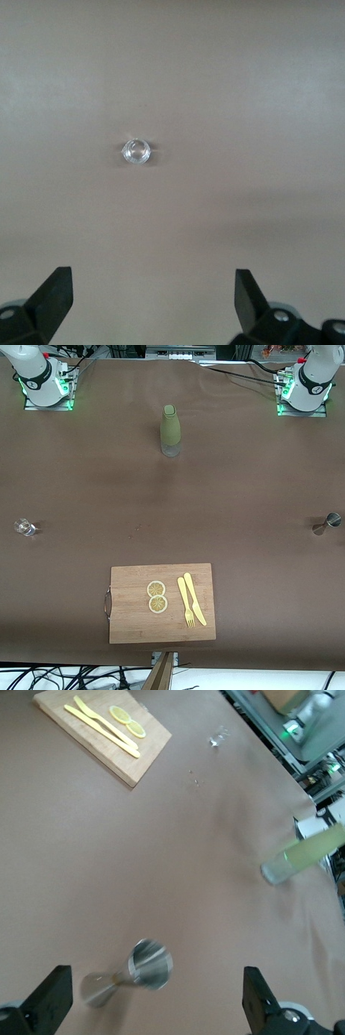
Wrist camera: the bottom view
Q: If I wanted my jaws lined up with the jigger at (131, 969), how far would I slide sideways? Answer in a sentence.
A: Measured sideways from the fingers, the position of the jigger at (131, 969) is 3.5 cm to the left.
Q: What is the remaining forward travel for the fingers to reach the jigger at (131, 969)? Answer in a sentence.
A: The approach depth from the fingertips to the jigger at (131, 969) is about 11.7 cm.
